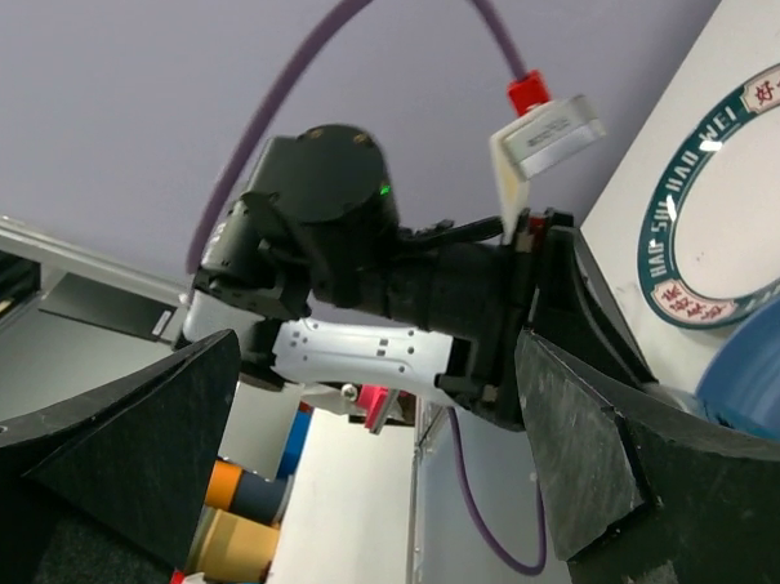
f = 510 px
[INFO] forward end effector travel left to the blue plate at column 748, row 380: 7.1 centimeters
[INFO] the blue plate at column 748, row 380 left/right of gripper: Right
